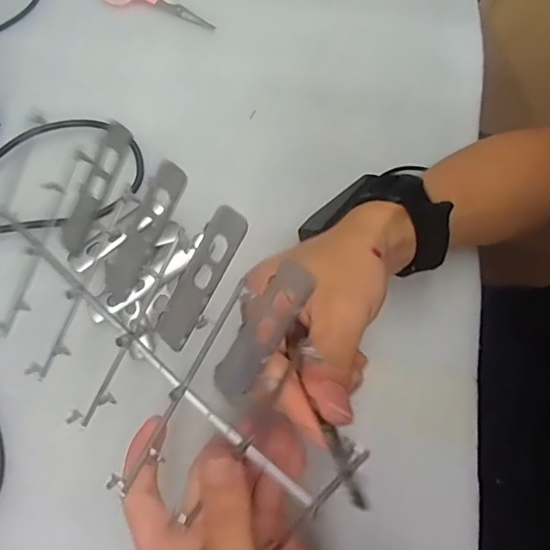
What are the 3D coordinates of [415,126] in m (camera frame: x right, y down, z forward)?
(0.117, -0.128, 0.411)

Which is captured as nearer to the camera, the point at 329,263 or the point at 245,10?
the point at 329,263

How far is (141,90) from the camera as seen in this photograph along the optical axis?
0.388m

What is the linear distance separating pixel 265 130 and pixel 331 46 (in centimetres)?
10.3

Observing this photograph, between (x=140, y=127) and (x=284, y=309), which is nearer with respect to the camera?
(x=284, y=309)

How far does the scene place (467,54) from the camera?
1.400 feet

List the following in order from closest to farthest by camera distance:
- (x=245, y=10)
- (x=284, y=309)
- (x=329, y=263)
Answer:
(x=284, y=309) < (x=329, y=263) < (x=245, y=10)

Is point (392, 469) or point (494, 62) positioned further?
point (494, 62)

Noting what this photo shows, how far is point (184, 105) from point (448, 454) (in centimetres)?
32.0

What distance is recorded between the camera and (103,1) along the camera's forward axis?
398mm

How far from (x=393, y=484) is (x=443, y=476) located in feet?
0.109

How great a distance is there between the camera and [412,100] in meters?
0.418

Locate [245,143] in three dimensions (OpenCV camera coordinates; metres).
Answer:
(-0.024, -0.111, 0.396)

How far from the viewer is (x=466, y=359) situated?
0.385 m

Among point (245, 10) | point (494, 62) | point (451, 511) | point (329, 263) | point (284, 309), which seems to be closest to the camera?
point (284, 309)

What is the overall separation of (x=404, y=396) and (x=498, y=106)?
0.321 metres

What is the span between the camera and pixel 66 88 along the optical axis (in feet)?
1.259

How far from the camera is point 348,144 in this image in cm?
40.7

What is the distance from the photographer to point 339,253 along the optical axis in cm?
26.7

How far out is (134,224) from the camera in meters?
0.367

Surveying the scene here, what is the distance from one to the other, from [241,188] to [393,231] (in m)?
0.136

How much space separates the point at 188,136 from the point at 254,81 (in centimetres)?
7.8

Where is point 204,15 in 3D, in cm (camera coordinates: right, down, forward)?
(-6.2, -23.1, 40.2)
